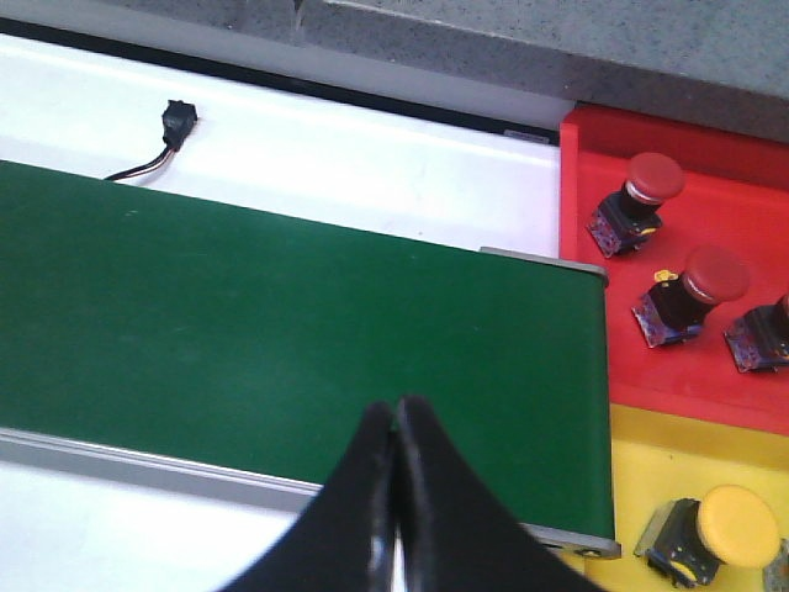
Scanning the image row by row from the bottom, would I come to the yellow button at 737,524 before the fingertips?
Yes.
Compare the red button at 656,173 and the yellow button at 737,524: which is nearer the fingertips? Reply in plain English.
Comparing distances from the fingertips to the red button at 656,173 and to the yellow button at 737,524, the shorter one belongs to the yellow button.
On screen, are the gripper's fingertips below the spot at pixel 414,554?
No.
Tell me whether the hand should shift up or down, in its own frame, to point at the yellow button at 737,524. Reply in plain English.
In the gripper's own frame, pointing straight at the yellow button at 737,524 requires the gripper to move down.
